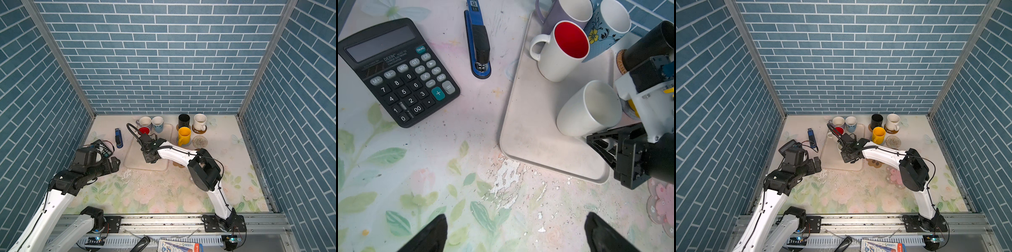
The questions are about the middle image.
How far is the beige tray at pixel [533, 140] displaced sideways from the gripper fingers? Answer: right 4.1 cm
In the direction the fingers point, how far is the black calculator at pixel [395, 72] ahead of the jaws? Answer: 20.4 cm
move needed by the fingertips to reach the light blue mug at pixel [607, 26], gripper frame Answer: right 19.2 cm, up 14.8 cm, forward 29.0 cm
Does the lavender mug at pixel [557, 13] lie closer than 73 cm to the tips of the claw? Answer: yes
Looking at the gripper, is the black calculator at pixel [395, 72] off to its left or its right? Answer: left
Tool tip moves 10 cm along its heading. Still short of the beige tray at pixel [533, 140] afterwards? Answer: yes
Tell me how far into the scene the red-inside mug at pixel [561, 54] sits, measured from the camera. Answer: 27.5 cm
